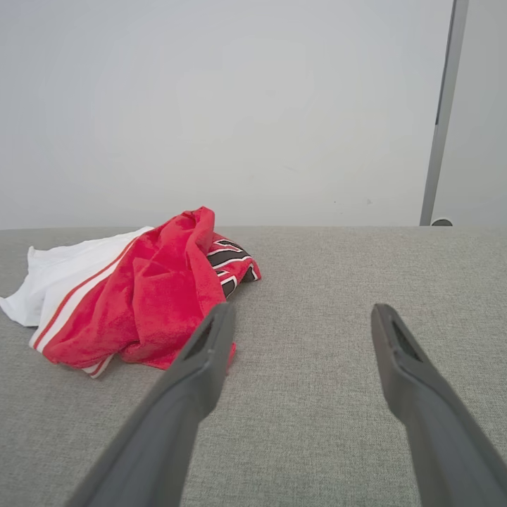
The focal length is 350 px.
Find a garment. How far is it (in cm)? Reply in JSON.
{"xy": [119, 293], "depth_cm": 25.5}
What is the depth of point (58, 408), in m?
0.23
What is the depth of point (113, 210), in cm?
73.4
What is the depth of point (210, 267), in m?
0.26
